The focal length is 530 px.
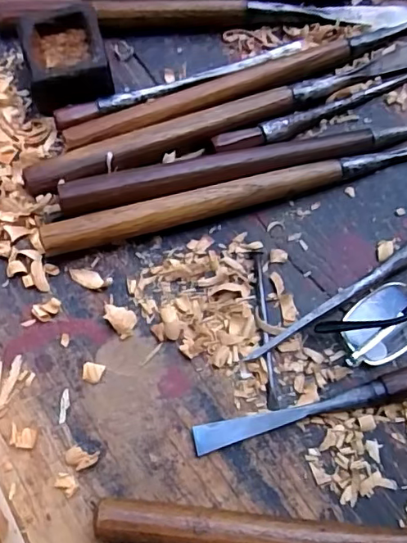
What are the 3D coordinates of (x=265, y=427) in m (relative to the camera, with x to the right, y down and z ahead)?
(0.030, 0.074, 0.250)

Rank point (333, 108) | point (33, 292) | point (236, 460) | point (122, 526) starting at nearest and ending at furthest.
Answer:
point (122, 526)
point (236, 460)
point (33, 292)
point (333, 108)

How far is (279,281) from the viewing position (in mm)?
280

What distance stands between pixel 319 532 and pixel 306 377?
0.071 meters

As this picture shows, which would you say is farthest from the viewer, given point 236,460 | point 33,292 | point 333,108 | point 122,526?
point 333,108

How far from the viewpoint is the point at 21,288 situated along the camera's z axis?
0.278 m

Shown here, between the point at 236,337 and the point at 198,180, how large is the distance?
0.275 ft

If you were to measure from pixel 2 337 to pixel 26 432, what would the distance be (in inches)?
2.00

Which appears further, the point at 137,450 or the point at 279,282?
the point at 279,282

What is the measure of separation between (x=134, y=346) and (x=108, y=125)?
0.122 metres

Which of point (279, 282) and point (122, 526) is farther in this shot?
point (279, 282)

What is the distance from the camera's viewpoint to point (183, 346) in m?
0.268

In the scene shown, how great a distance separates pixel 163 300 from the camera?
0.277m

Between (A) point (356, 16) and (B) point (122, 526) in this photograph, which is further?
(A) point (356, 16)

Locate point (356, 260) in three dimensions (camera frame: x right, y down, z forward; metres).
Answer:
(0.082, -0.006, 0.285)

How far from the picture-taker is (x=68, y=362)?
0.266 metres

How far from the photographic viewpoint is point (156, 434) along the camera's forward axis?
10.04 inches

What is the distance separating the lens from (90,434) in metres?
0.254

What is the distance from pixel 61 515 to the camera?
24.3 cm

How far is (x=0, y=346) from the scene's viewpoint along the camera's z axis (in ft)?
0.883

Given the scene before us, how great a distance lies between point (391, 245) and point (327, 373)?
3.09 inches

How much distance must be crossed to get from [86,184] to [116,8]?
0.120 meters

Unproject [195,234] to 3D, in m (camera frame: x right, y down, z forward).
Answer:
(-0.004, -0.020, 0.288)
